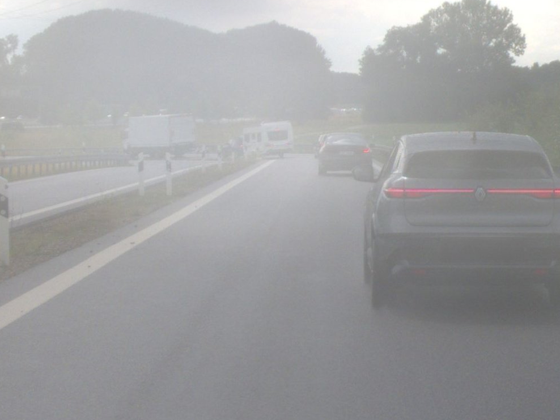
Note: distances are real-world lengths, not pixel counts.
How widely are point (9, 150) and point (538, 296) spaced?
946 cm

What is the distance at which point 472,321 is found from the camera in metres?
15.2

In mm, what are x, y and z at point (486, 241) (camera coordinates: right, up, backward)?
(1610, -248, -15157)

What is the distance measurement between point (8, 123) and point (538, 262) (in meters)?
9.46

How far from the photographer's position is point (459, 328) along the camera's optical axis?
49.6 ft

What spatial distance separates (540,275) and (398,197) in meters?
1.27

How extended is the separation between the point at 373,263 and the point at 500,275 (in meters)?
1.00

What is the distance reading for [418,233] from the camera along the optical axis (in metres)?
15.2

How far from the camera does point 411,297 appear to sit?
49.6 feet

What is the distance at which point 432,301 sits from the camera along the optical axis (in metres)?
15.1

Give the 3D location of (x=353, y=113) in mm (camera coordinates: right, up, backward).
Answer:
(581, 758, -15269)

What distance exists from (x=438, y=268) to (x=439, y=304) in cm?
27

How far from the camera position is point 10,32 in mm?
22764

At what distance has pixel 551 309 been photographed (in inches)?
594

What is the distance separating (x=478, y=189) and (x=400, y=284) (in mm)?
958

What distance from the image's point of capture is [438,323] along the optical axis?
15.1 metres

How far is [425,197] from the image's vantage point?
1526cm

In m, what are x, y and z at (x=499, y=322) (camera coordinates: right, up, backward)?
(1.71, -0.87, -15.11)
